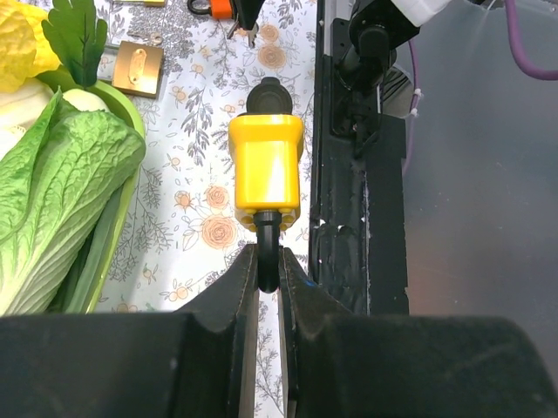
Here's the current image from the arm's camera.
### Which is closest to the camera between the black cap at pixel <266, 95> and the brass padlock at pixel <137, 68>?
the black cap

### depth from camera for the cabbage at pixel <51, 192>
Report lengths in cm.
about 23.0 centimetres

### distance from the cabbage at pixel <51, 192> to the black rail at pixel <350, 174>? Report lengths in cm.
about 33.9 centimetres

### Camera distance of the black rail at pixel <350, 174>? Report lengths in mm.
about 453 millimetres

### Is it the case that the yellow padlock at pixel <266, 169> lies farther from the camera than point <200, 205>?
no

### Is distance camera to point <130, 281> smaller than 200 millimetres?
no

